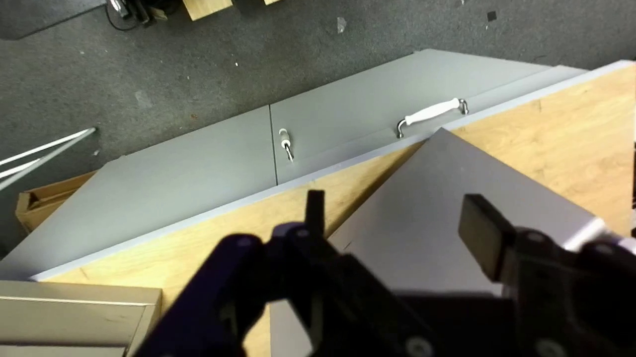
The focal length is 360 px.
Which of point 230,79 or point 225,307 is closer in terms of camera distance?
point 225,307

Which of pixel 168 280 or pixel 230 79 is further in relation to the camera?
pixel 230 79

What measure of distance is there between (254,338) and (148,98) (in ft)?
3.870

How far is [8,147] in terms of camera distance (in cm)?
151.8

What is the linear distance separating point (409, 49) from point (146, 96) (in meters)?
1.134

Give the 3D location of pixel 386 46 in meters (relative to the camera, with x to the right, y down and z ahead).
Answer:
(0.287, -0.579, 1.575)

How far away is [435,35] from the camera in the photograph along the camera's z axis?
1.596 m

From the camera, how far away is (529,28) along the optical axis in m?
1.658

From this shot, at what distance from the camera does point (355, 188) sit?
60.3 centimetres

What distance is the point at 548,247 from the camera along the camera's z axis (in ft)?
0.383

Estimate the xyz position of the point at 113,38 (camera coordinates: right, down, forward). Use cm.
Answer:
(-80.0, -54.9, 141.5)

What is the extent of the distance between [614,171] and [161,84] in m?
1.500

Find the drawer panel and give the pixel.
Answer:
(397, 243)

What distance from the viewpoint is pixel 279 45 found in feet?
4.938

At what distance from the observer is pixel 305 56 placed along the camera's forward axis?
5.041ft

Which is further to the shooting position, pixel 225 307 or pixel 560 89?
pixel 560 89

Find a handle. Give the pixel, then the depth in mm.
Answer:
(432,111), 671 mm

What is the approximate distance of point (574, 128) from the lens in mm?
626

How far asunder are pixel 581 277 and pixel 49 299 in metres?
0.704
